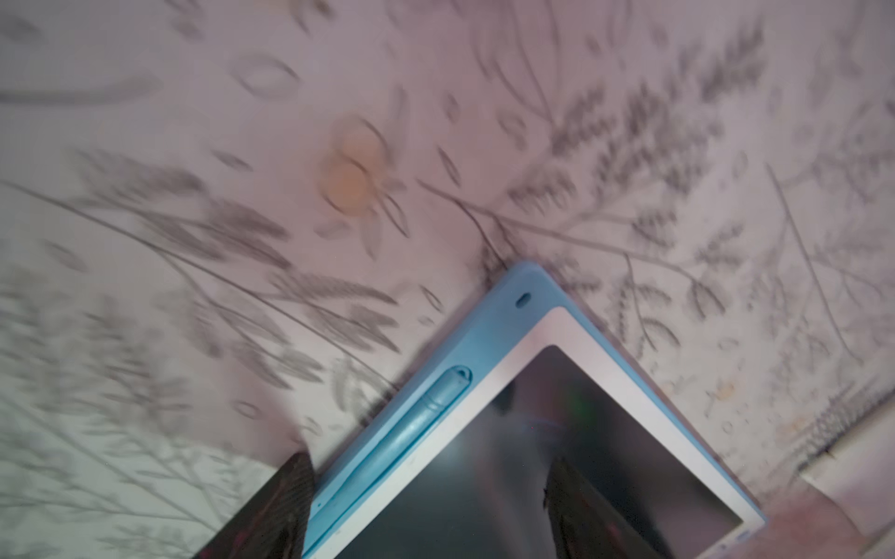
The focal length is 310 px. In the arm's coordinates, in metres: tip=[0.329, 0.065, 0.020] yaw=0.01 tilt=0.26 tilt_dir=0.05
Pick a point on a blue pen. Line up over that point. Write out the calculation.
Blue pen: pixel (425, 412)
Going straight down, the gripper lands at: (435, 454)
Offset right in the picture ≈ -0.002 m
Offset up in the picture ≈ 0.016 m
Picture right, in the arm's axes = (cos(yaw), sin(yaw)) = (cos(0.01), sin(0.01)) = (1.000, 0.010)
Picture up, in the arm's axes = (-sin(yaw), cos(yaw)) = (-0.010, 1.000)
Move = offset right * picture right + offset up * picture up = -0.002 * (1.000, 0.010) + 0.016 * (-0.010, 1.000) = (-0.002, 0.016) m
New position = tip + move = (0.329, 0.065) + (-0.002, 0.016) = (0.327, 0.081) m
Length of the move = sqrt((-0.002)^2 + 0.016^2) = 0.016 m
Already lined up (within 0.02 m)? 0.016 < 0.02, so yes
